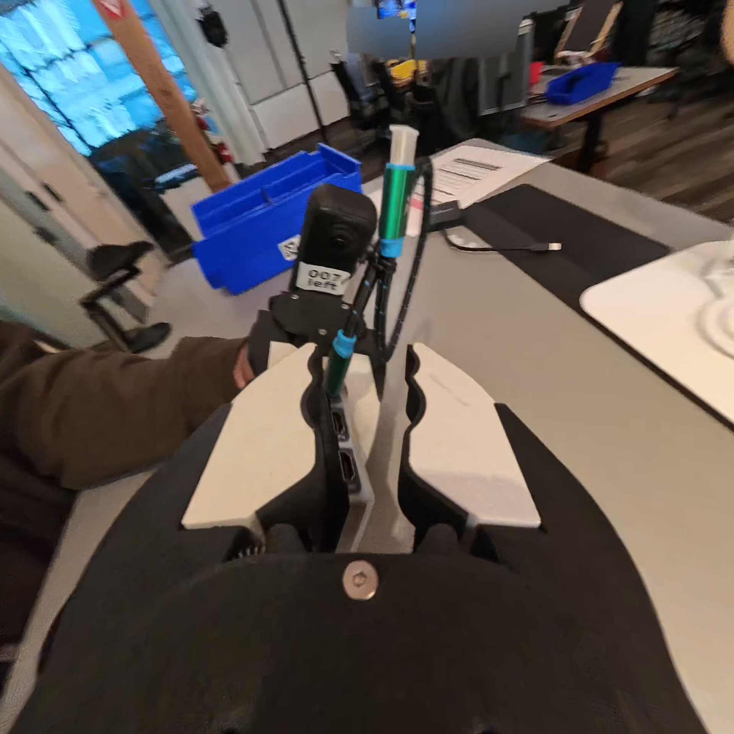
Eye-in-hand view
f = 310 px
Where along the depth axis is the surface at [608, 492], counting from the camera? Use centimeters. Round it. 21 centimeters.
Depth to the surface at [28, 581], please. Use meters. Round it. 0.29 meters.
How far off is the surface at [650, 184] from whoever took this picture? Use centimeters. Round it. Depth: 224 centimeters.
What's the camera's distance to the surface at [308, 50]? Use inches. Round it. Maybe 197 inches.
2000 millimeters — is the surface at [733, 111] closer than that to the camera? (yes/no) No
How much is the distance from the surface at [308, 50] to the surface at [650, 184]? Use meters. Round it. Best guess: 5.58 meters.
